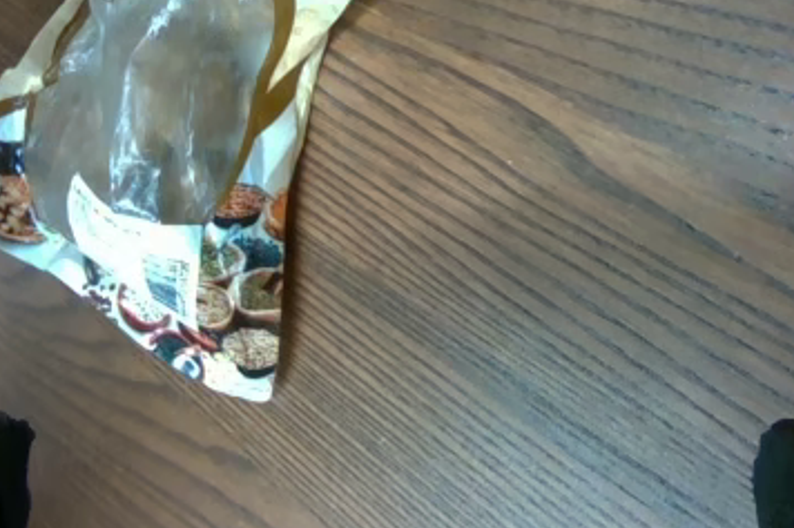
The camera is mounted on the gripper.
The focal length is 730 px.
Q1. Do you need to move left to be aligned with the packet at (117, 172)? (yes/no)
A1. Yes

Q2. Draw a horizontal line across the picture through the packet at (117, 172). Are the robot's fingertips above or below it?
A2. Below

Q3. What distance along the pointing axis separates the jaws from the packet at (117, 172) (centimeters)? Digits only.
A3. 11.1

